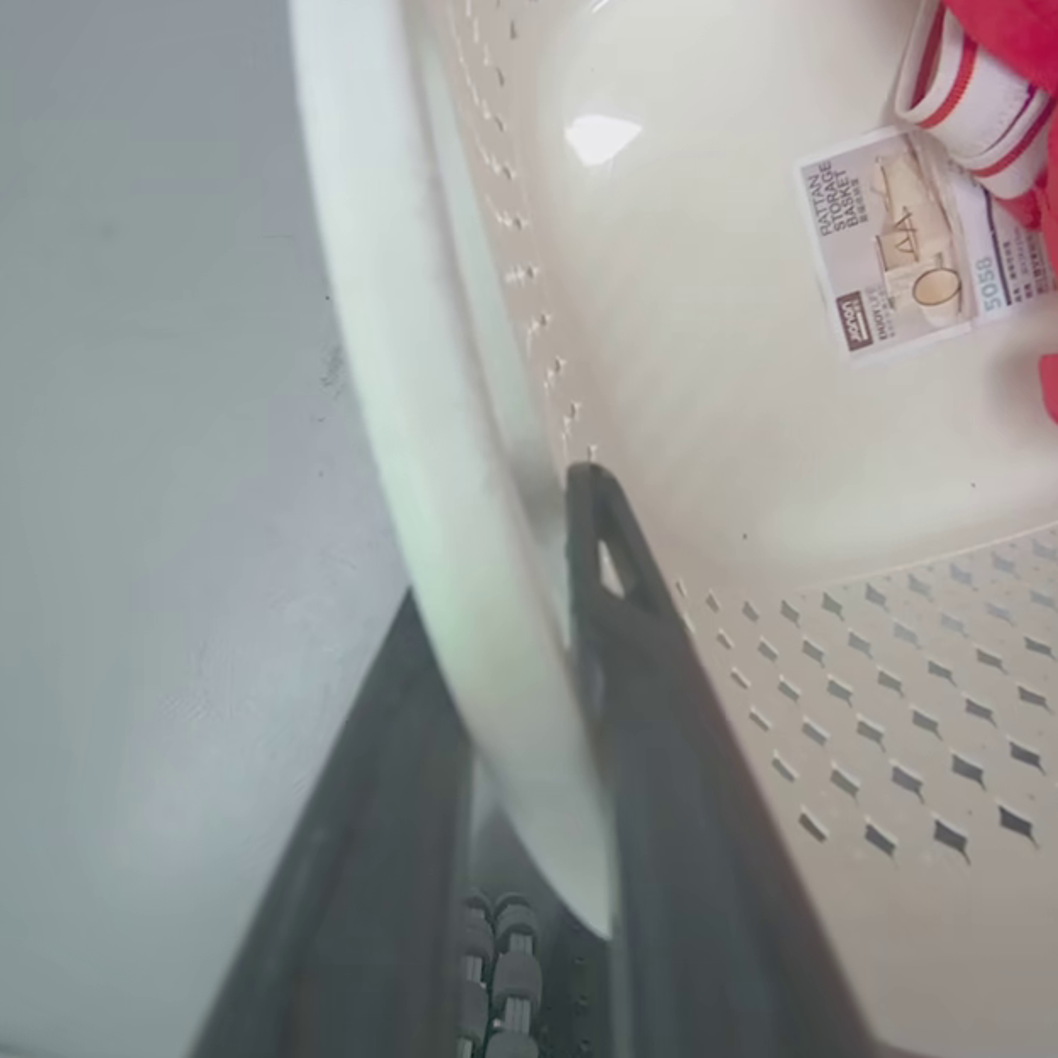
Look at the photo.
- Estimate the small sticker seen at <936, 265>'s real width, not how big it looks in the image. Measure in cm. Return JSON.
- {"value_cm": 6}
